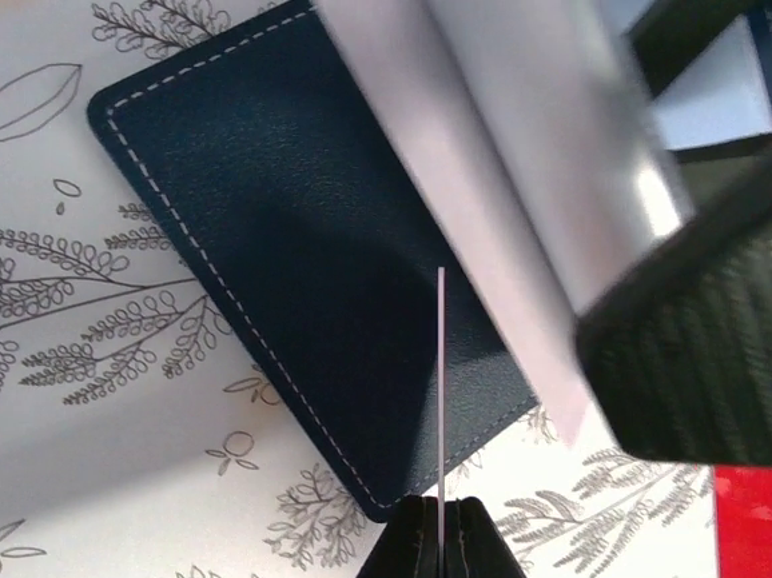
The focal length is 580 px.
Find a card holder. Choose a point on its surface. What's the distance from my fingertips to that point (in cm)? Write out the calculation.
Where the fingertips would meet: at (443, 527), depth ≈ 9.5 cm
Card holder: at (239, 132), depth ≈ 11.1 cm
Ahead = object depth - fingertip depth = 11.1 - 9.5 = 1.6 cm
Right of the fingertips ≈ -3.9 cm
Down from the fingertips ≈ -7.0 cm
Straight-line distance = √(ahead² + right² + down²) = √(1.6² + (-3.9)² + (-7.0)²) = 8.2 cm
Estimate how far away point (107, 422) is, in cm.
11.3
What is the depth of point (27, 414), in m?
0.108
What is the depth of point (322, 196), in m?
0.119
